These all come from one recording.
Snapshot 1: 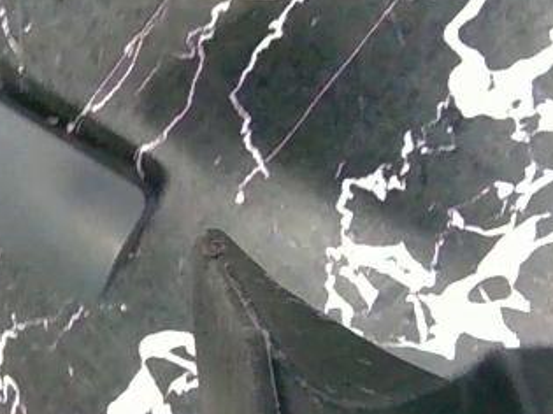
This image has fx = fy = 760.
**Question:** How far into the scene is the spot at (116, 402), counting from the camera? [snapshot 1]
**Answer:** 226 millimetres

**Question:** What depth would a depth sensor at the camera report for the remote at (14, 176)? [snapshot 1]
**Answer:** 184 millimetres

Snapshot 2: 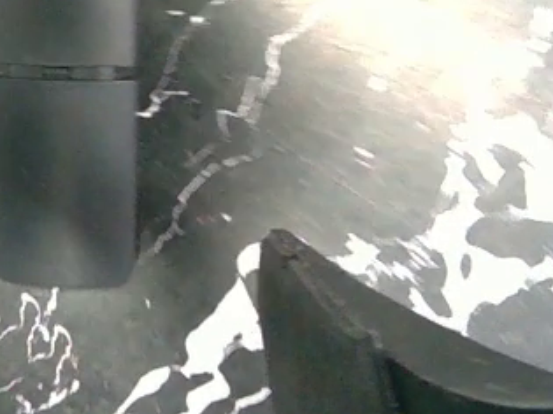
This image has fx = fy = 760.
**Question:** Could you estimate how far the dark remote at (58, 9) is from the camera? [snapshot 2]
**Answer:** 170 millimetres

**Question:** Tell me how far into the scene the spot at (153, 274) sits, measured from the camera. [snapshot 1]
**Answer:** 203 millimetres

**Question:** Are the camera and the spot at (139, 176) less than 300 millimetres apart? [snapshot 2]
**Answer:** Yes

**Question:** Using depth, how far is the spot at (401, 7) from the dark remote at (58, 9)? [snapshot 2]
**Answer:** 83 millimetres

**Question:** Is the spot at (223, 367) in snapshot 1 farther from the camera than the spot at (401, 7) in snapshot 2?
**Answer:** No

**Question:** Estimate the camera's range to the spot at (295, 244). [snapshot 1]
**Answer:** 186 millimetres

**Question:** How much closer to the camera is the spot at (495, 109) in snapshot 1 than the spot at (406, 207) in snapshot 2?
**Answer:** 49 millimetres

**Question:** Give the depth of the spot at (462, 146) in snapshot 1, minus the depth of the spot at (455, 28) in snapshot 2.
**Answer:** -28 millimetres

